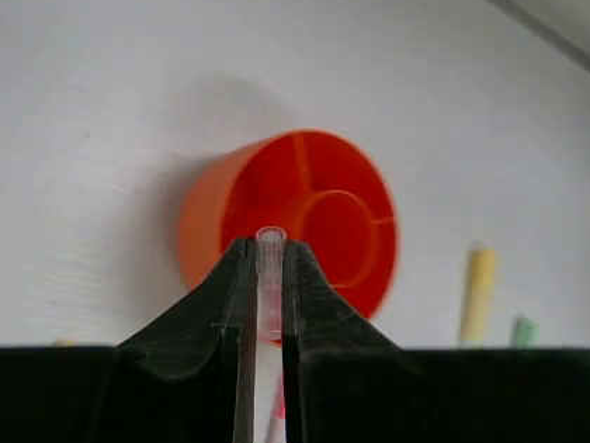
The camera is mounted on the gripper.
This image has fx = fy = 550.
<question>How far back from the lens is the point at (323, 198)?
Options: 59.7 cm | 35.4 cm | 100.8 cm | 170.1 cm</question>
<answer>35.4 cm</answer>
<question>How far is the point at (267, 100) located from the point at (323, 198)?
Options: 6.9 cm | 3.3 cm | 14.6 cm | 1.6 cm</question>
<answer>14.6 cm</answer>
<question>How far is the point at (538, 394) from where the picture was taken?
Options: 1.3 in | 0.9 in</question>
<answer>1.3 in</answer>
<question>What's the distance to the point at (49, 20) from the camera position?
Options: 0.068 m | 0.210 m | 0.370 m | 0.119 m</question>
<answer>0.370 m</answer>
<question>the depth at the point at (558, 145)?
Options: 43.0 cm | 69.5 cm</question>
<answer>69.5 cm</answer>
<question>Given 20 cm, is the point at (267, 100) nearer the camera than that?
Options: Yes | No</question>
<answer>No</answer>
